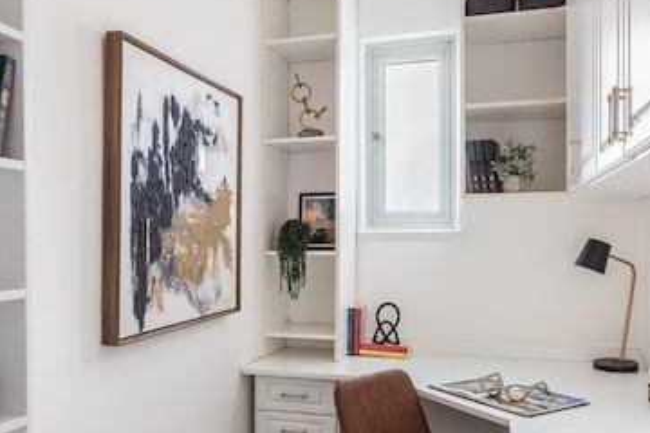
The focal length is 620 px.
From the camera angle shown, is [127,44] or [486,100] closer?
[127,44]

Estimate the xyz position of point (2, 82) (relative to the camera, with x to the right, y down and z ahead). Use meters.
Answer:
(-0.66, -0.27, 1.24)

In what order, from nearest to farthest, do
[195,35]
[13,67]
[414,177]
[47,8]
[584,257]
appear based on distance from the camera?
[13,67] → [47,8] → [195,35] → [584,257] → [414,177]

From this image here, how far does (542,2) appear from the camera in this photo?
289 cm

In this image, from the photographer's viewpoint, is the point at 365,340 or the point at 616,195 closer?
the point at 616,195

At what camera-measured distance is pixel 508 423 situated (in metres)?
2.09

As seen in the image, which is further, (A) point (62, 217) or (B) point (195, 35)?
(B) point (195, 35)

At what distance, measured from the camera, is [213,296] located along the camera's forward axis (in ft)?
8.07

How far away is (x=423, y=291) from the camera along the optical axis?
3268 mm

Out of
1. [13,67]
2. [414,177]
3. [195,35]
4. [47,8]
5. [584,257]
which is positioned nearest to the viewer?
[13,67]

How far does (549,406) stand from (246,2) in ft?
7.15

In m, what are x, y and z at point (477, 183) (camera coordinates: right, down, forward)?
(0.73, -0.16, 3.04)

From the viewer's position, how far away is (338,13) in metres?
3.03

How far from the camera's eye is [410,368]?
287 cm

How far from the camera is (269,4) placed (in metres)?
3.19

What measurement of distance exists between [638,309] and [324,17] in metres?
2.15

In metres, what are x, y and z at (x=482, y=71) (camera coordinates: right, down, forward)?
(0.80, -0.74, 3.26)

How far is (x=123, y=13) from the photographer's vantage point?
1963 mm

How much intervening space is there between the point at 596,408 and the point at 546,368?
655 mm

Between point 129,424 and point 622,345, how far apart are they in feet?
7.35

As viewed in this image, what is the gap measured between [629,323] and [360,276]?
51.2 inches

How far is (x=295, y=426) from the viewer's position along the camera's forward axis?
2794 mm

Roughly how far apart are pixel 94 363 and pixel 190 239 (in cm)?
63
